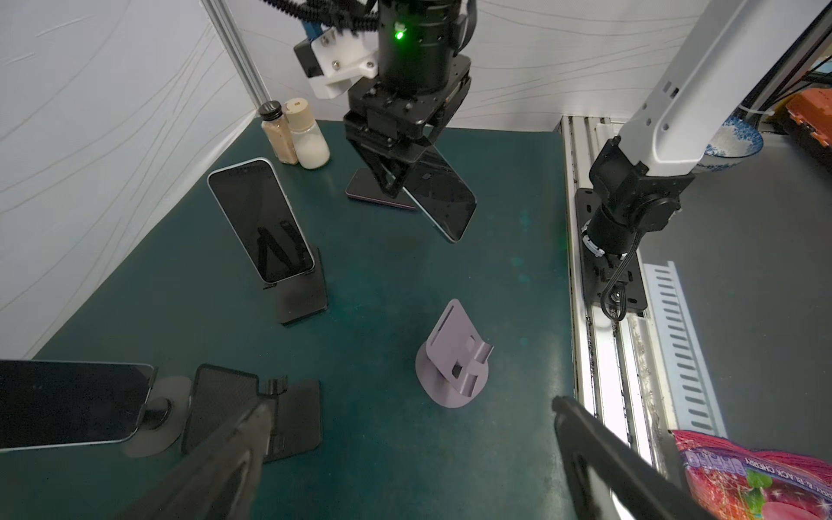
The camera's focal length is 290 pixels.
Query: If the image were flipped top to bottom before planning, on which side, right or left, would the round-based stand seen at <166, 416> appear?
1: right 2: left
Result: 2: left
Query: To group a napkin with the blue-patterned bowl seen at <735, 143>, which side of the photo, right or left, should it be placed on?
1: right 2: left
Result: 1: right
